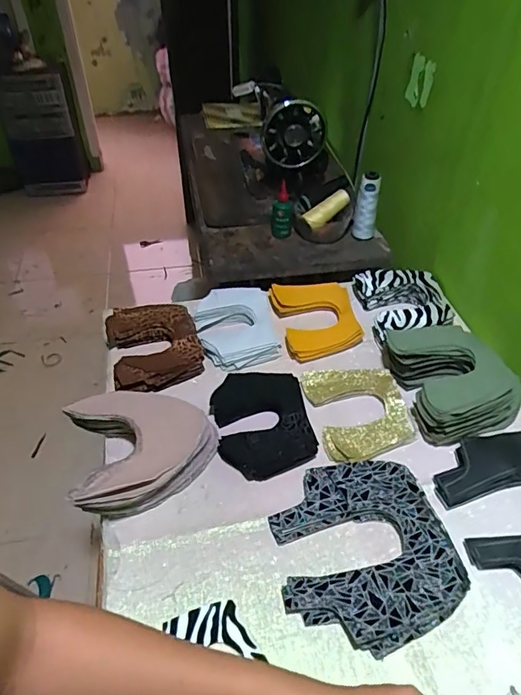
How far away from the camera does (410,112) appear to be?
1024 millimetres

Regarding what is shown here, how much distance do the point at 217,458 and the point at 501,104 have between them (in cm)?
69.0

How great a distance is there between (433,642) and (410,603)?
0.05 meters

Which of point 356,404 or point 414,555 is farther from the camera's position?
point 356,404

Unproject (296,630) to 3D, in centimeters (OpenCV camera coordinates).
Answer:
(3.8, 29.6, 51.3)

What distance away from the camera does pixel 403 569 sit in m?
0.53

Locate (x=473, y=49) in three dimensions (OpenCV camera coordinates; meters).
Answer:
(0.355, -0.496, 0.820)

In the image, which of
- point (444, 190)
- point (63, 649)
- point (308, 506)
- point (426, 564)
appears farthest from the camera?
point (444, 190)

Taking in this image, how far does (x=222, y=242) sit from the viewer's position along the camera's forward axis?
3.528ft

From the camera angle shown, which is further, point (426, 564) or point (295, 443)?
point (295, 443)

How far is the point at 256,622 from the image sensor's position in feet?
1.69

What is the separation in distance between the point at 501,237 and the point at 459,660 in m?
0.58

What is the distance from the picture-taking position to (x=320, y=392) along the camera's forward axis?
0.74m

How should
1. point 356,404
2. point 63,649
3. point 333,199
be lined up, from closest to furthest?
1. point 63,649
2. point 356,404
3. point 333,199

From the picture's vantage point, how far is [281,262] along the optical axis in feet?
3.39

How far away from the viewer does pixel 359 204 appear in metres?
1.03

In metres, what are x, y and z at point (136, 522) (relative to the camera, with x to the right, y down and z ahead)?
(-0.152, 0.213, 0.600)

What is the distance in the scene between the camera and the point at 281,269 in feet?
3.37

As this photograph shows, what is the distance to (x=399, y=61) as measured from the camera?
1.08 metres

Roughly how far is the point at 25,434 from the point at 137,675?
1543 mm

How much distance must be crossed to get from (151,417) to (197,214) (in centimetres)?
68.5

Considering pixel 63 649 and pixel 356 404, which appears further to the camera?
pixel 356 404

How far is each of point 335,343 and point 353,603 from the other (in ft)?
1.34
